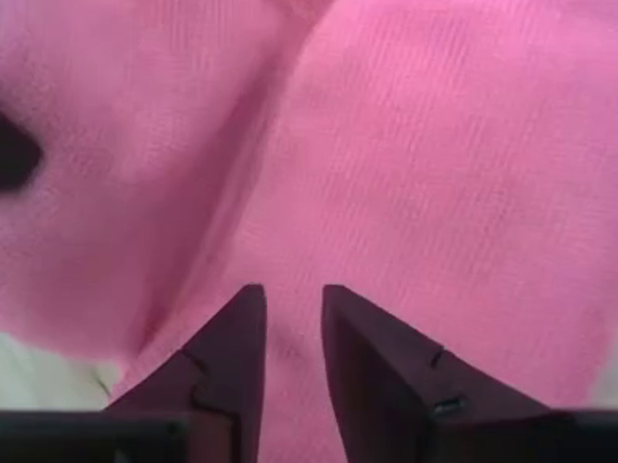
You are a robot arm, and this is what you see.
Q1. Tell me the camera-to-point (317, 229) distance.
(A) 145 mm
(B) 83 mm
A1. A

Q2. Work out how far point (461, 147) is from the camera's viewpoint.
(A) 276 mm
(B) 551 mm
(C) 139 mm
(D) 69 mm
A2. C

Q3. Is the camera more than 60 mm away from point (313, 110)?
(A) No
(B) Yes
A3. B

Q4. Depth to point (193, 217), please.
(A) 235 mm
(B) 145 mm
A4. B

